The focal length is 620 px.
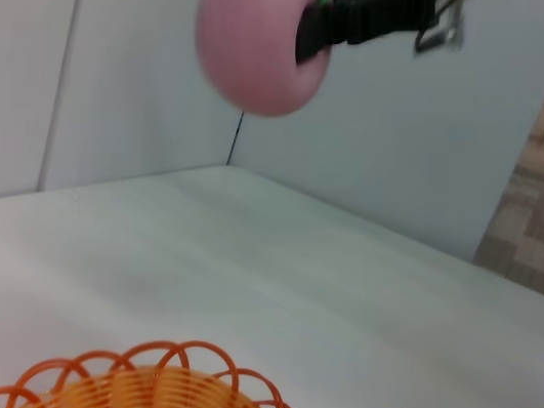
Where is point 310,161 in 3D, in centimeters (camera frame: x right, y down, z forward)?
(5.8, -6.3, 92.8)

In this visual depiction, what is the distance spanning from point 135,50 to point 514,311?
0.503m

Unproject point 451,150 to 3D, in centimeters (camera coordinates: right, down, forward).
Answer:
(24.0, -7.2, 85.2)

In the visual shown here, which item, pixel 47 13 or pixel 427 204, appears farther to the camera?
pixel 427 204

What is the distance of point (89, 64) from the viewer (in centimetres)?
61.4

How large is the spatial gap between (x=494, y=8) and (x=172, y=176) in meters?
0.461

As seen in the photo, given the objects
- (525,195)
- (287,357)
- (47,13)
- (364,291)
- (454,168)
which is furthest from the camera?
(525,195)

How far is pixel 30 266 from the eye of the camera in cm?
46.7

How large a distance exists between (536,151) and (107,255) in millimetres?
4678

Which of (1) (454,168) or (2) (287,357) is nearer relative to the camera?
(2) (287,357)

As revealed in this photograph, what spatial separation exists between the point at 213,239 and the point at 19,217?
188mm

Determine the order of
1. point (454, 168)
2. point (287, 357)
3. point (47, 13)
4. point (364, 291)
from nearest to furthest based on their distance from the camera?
point (287, 357) < point (47, 13) < point (364, 291) < point (454, 168)

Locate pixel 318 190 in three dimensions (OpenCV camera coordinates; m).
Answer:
(0.068, -0.021, 0.929)

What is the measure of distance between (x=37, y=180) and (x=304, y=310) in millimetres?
290

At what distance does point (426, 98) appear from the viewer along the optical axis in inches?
33.70

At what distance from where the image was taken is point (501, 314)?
0.687 m

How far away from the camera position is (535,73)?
80.3 centimetres

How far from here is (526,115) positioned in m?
0.813

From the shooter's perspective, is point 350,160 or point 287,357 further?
point 350,160

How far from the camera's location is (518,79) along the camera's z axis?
0.811 meters

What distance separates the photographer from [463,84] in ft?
2.743

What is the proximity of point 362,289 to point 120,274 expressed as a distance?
250mm

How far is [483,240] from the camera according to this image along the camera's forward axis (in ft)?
2.815
